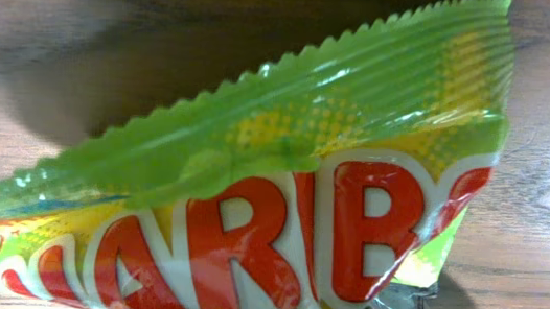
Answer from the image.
Query: Camera-to-point (236, 64) range?
1) 76 mm
2) 36 mm
3) 17 mm
Result: 1) 76 mm
Query: Find the real distance, not the image one, between point (12, 99) and point (264, 287).
1) 279 mm
2) 73 mm
3) 114 mm
4) 179 mm
Result: 2) 73 mm
Query: I want to know how far point (226, 277) is from the camera.
1) 35 mm
2) 110 mm
3) 62 mm
4) 195 mm
Result: 3) 62 mm
